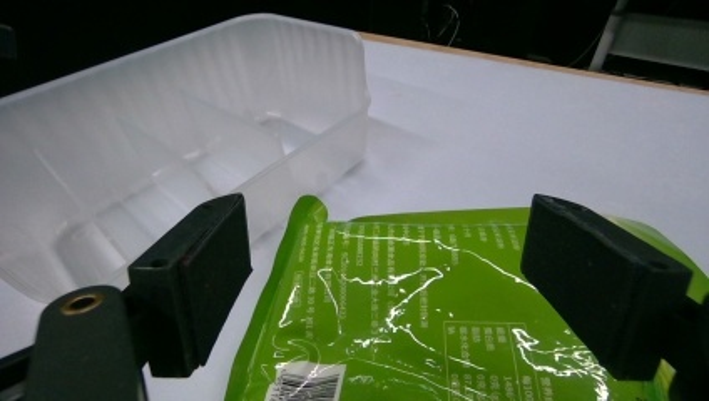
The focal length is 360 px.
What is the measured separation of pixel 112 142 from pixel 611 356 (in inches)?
11.27

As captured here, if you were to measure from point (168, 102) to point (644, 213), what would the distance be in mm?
338

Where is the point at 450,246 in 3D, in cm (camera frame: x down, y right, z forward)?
(2.2, 4.6, 17.4)

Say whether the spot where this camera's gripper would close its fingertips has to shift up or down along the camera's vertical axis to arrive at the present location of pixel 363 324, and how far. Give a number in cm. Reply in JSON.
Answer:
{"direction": "down", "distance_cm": 4.7}

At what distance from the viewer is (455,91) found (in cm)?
37.2

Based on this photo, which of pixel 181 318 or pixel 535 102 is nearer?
pixel 181 318

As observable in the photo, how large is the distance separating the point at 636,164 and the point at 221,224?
0.307 metres

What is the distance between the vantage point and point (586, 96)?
345 millimetres

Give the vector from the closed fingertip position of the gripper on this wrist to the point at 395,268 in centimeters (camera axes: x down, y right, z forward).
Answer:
(2.5, 1.1, 5.7)

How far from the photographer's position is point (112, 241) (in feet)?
0.796

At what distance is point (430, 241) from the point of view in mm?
177

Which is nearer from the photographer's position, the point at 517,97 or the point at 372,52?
the point at 517,97

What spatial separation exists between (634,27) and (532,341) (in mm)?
1559

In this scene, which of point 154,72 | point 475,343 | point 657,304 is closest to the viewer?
point 657,304

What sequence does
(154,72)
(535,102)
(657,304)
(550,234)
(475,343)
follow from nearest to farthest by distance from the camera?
(657,304) < (550,234) < (475,343) < (154,72) < (535,102)

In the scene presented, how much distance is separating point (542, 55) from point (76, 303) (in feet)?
5.950

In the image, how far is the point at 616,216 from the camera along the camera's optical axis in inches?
9.11

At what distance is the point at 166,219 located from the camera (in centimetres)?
25.6

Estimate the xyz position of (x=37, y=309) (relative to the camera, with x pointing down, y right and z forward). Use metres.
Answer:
(0.065, -0.186, 0.213)

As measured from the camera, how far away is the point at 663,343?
66mm

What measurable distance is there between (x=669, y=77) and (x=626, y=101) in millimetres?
1442

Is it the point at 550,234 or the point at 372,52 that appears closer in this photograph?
the point at 550,234

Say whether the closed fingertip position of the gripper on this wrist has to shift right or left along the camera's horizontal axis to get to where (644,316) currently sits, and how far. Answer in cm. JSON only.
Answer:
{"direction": "right", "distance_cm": 4.4}

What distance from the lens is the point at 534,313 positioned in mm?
150

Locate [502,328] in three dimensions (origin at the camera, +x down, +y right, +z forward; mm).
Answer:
(53, 61, 149)

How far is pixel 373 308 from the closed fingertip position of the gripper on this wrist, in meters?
0.063

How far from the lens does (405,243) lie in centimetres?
17.8
